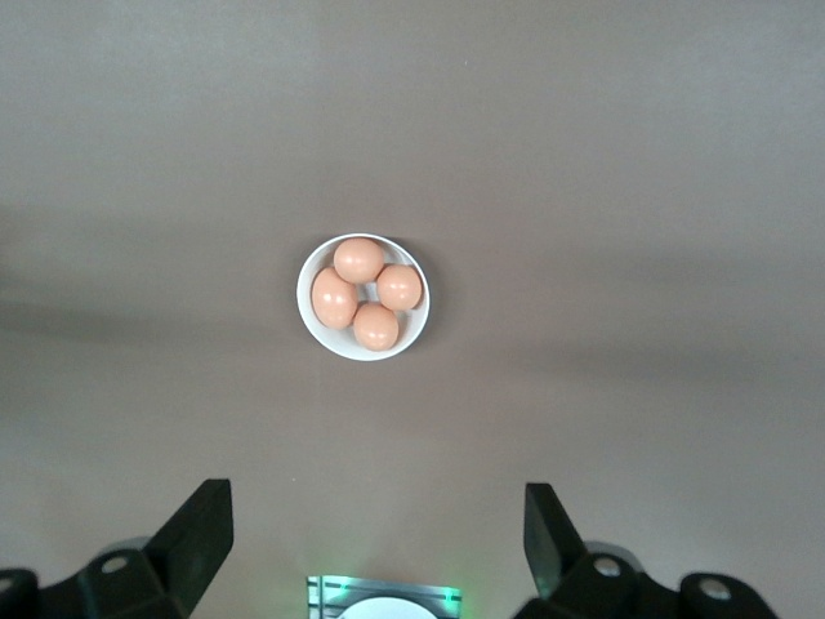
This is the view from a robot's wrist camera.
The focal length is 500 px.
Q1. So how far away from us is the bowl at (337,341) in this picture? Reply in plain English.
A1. The camera is separated from the bowl at (337,341) by 47.4cm.

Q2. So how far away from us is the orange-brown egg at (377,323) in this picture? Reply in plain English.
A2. The camera is separated from the orange-brown egg at (377,323) by 45.2cm.

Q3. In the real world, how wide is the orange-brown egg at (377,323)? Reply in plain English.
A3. For the orange-brown egg at (377,323), the width is 4.4cm.

